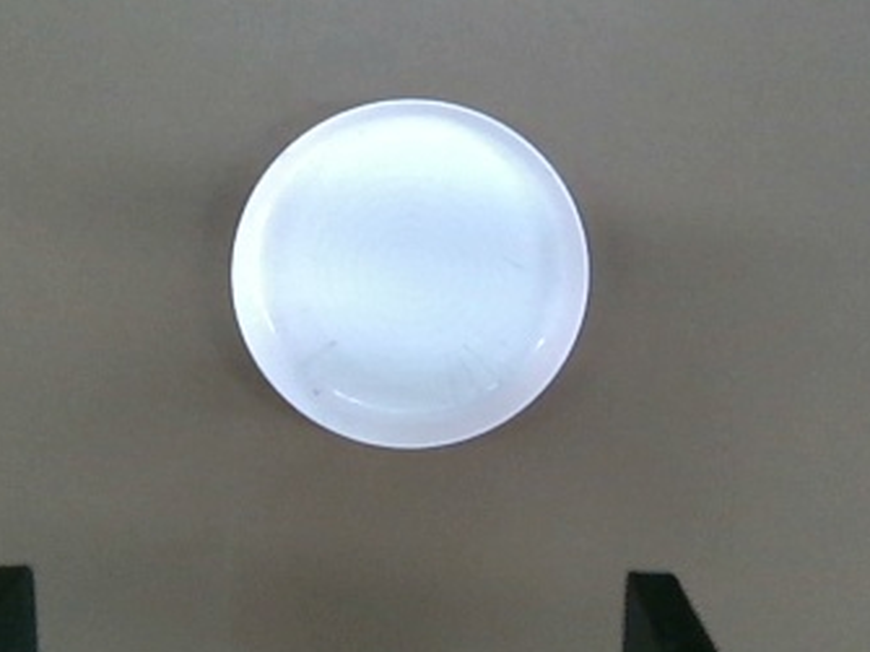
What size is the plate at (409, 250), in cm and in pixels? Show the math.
True span ≈ 18.6 cm
Opposite edges: (286, 398), (536, 148)
Span in the image = √((536 - 286)² + (398 - 148)²) = 354 px
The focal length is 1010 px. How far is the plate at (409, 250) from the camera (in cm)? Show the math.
Distance = focal length · true span / span in the image = 1010 · 18.6 / 354 = 53.1 cm
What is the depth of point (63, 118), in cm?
52.2
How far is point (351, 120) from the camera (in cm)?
51.0
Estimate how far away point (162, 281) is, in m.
0.54
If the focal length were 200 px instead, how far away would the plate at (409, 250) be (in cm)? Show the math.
Distance = focal length · true span / span in the image = 200 · 18.6 / 354 = 10.5 cm
